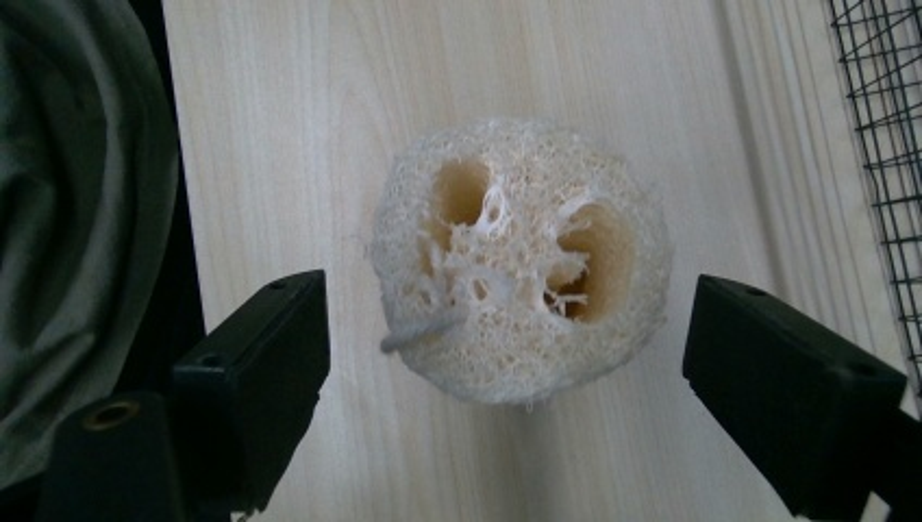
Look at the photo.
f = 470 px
**I'm about to grab the loofah sponge located at (522, 251). How wide is it?**
2.3 inches.

**Quick one: depth of the loofah sponge located at (522, 251)?**
3.6 inches.

